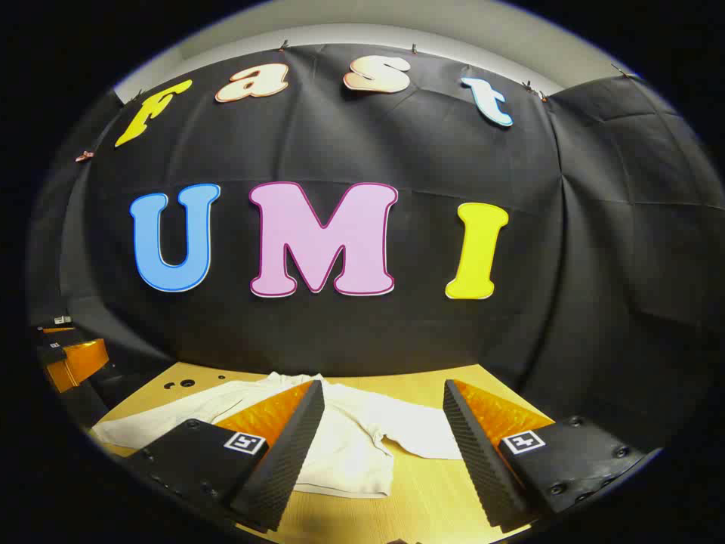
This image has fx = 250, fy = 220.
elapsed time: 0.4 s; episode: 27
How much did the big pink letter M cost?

The photo can't show what the letter cost, so I can't tell.

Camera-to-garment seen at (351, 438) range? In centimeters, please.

Around 39.7cm

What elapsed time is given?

0.4 s

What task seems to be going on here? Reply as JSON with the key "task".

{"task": "handling or folding a white garment on a table"}

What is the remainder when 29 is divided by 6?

5

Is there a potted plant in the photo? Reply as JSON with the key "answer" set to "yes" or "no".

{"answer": "no"}

